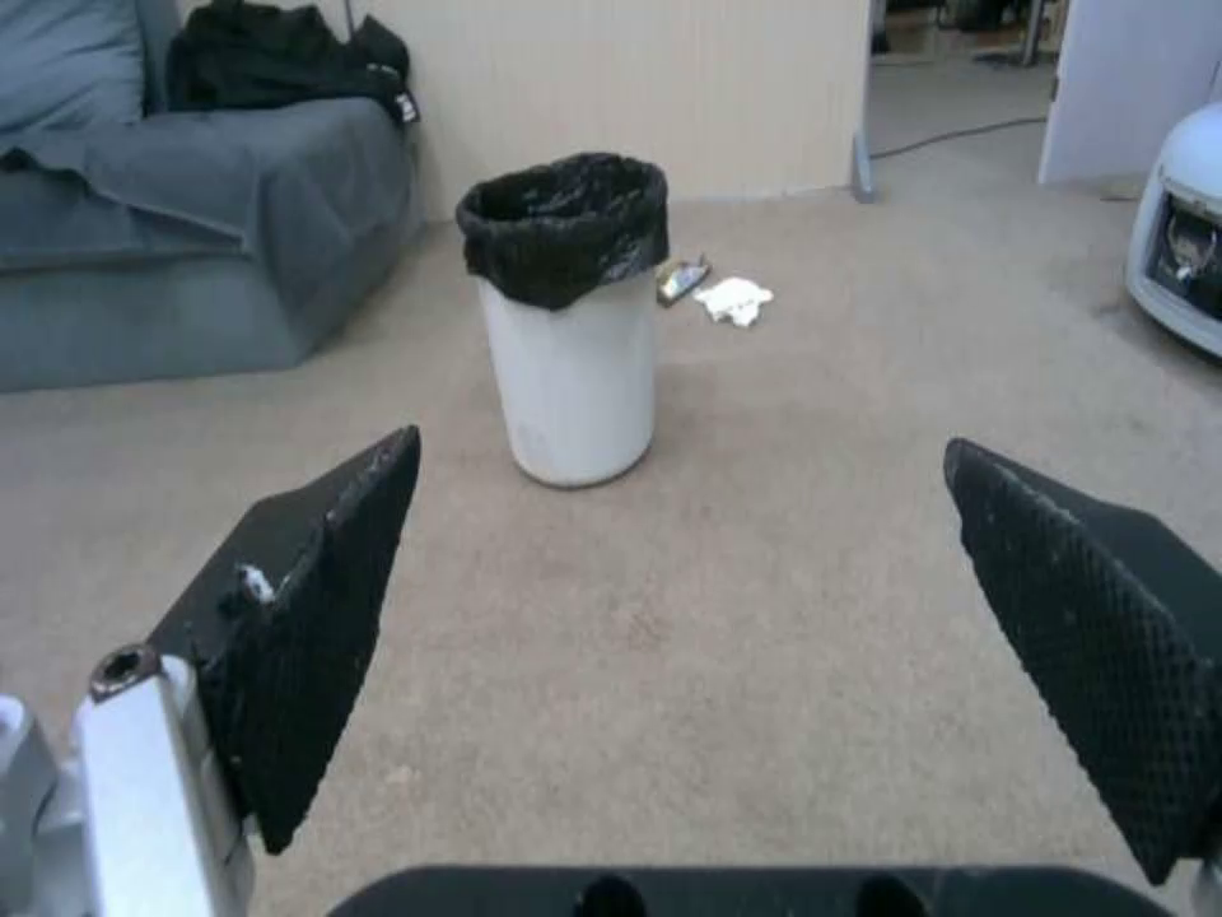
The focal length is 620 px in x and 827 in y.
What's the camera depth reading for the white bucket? Roughly 71.6 cm.
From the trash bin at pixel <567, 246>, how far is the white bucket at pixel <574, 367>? Roughly 11.1 cm.
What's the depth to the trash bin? Roughly 64.6 cm.
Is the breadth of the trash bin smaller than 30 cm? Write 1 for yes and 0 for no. 1
